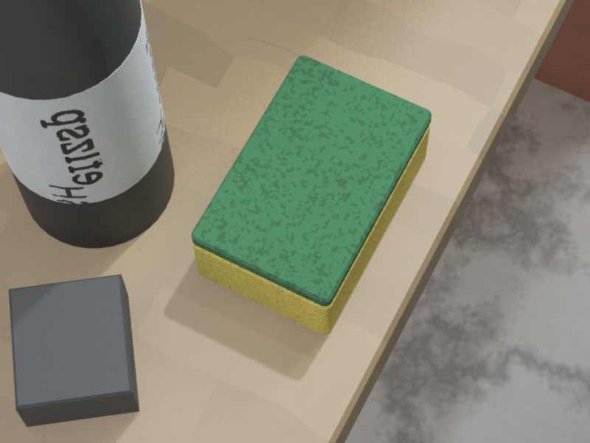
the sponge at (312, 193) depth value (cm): 52.3
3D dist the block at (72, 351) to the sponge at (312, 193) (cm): 10.3
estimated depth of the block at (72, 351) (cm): 51.2
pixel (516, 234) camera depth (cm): 150.6
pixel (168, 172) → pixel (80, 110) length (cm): 9.3
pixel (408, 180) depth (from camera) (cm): 55.2
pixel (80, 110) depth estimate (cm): 45.9
